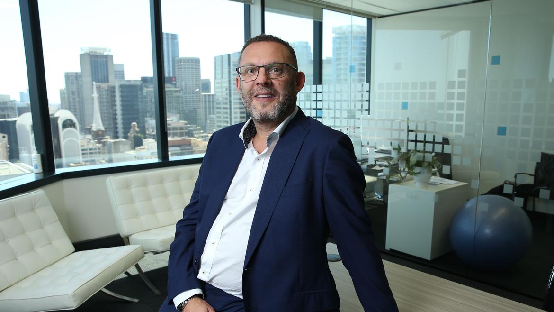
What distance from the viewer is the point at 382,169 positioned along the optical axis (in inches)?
145

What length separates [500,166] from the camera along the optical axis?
2.85 metres

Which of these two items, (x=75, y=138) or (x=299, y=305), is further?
(x=75, y=138)

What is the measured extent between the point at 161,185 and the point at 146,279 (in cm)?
90

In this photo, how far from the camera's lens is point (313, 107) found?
4525 mm

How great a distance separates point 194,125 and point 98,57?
126cm

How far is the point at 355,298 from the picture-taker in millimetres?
1363

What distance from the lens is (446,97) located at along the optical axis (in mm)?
3092

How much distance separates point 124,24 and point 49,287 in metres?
2.71

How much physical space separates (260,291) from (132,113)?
129 inches

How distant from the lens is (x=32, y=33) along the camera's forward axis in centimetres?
331

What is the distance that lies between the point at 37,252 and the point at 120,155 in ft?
5.04

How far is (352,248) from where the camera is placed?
1.19 m

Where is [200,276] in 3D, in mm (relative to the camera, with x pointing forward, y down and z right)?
(1434, 455, -288)

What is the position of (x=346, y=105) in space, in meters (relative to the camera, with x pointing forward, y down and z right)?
(3.99, -0.53, 0.73)

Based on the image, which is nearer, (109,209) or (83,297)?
(83,297)

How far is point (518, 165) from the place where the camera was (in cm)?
276

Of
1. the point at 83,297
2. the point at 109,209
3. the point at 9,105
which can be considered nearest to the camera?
the point at 83,297

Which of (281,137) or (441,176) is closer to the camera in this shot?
(281,137)

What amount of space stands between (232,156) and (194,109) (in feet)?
10.4

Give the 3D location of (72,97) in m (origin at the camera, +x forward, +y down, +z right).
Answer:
(3.65, -0.56, -1.96)

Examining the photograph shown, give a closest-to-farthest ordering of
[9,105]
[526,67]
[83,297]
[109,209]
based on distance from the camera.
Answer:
[83,297]
[526,67]
[9,105]
[109,209]

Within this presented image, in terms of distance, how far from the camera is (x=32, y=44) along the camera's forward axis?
331cm
